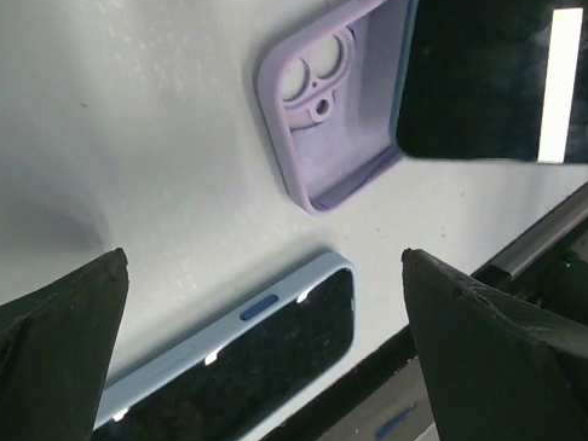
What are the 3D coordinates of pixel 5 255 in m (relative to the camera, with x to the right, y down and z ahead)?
(-0.083, 0.010, 0.131)

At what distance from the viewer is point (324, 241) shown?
0.23m

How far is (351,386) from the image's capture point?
324 mm

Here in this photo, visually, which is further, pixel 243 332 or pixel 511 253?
pixel 511 253

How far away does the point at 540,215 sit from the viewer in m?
0.40

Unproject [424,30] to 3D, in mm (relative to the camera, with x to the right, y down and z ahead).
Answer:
(45, -65, 161)

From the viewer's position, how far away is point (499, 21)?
0.534ft

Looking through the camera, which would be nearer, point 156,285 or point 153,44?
point 153,44

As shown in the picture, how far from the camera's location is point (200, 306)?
0.627 ft

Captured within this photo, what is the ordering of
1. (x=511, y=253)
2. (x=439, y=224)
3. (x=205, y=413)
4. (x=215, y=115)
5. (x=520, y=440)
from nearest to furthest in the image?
(x=520, y=440) → (x=215, y=115) → (x=205, y=413) → (x=439, y=224) → (x=511, y=253)

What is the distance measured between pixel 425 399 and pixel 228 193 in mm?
308

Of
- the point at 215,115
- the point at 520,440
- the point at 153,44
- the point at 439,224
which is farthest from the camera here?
the point at 439,224

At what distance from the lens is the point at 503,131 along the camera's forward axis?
182 mm

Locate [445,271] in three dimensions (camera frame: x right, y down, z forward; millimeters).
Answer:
(38, 13, 122)

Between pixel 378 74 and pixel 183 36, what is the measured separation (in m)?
0.09

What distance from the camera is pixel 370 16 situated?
0.18 m

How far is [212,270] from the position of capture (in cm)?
18.7

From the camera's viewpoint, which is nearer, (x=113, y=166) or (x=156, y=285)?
(x=113, y=166)

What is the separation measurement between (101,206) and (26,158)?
27 millimetres

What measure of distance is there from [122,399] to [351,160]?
5.23 inches

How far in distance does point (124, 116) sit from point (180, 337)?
0.10m

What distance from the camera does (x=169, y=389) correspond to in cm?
18.5

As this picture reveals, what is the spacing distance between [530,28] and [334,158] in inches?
3.35
